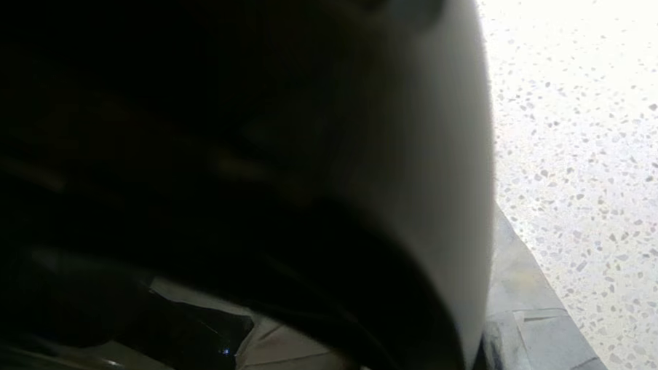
Input: Would you say pixel (537, 14) sits under 20 centimetres away from the camera? (yes/no)
Output: no
Input: the depth at pixel (604, 92)? In cm, please.
Output: 26.4
Input: If I'm looking through this camera, how far away is pixel (560, 202)? In cm, please.
Output: 24.0
Input: Tell me the distance from the viewpoint to pixel (565, 283). In cm, please.
Output: 22.0
Input: What's the z-distance of pixel (600, 53) from the camera? In cm, please.
Output: 27.7
Input: Estimate depth: pixel (536, 77). In cm, please.
Output: 27.8
